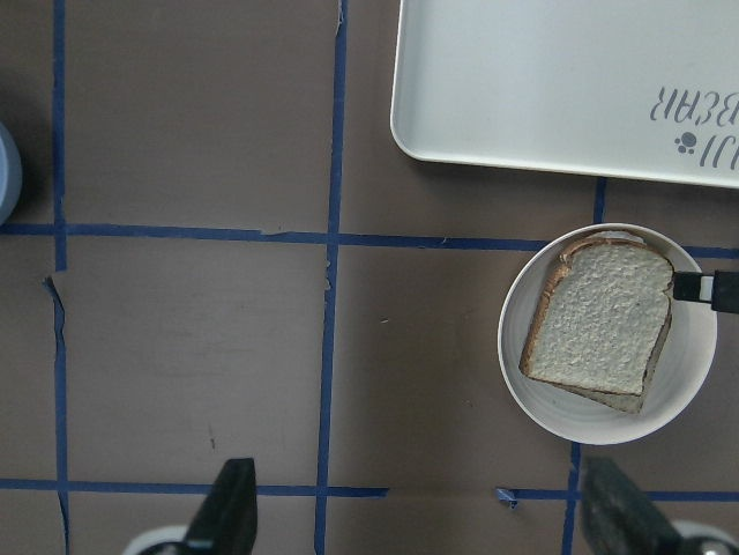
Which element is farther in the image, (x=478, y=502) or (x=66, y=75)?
(x=478, y=502)

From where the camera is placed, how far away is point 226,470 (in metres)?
0.140

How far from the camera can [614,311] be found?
45.5 cm

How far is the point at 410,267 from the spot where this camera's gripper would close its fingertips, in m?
0.335

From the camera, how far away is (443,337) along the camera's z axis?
1.626 ft

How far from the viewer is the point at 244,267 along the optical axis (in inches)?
18.94

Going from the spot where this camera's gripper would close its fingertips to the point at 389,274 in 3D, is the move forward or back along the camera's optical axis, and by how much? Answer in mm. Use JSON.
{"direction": "forward", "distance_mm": 327}

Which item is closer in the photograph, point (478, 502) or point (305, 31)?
point (305, 31)

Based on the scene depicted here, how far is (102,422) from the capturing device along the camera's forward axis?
491mm

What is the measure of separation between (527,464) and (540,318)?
0.152 m

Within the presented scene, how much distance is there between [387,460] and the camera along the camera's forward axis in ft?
1.659

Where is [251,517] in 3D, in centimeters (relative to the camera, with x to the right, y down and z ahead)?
(-3.2, 6.3, 14.1)

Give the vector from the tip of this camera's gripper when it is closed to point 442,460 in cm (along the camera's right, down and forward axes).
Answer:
(5.4, 11.4, 34.8)

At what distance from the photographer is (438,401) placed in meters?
0.502

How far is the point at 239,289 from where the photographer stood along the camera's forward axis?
48.3cm

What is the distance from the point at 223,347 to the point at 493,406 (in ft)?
0.843

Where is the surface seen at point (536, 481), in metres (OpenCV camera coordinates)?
(0.157, 0.194, 0.514)

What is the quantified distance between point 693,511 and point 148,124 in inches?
24.78

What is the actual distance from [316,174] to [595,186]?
0.253 meters

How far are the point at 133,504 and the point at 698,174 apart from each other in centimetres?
60.5

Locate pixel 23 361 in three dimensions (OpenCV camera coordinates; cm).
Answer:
(-31.5, 7.4, 48.2)

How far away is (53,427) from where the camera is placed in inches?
19.27

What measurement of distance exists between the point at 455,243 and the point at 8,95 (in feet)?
1.343

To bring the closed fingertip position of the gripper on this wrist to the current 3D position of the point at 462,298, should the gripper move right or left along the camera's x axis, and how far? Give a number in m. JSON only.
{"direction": "right", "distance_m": 0.070}

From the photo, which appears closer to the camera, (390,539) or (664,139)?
(664,139)
